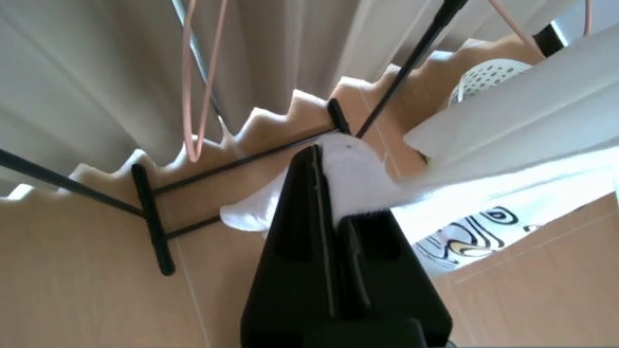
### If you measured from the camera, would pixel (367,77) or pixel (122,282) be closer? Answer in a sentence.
Between pixel (367,77) and pixel (122,282), the one closer to the camera is pixel (122,282).

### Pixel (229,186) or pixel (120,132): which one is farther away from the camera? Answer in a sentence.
Of the pair pixel (229,186) and pixel (120,132), the one farther out is pixel (229,186).

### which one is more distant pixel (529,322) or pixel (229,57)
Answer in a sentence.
In terms of distance to the camera, between pixel (529,322) and pixel (229,57) the larger belongs to pixel (529,322).

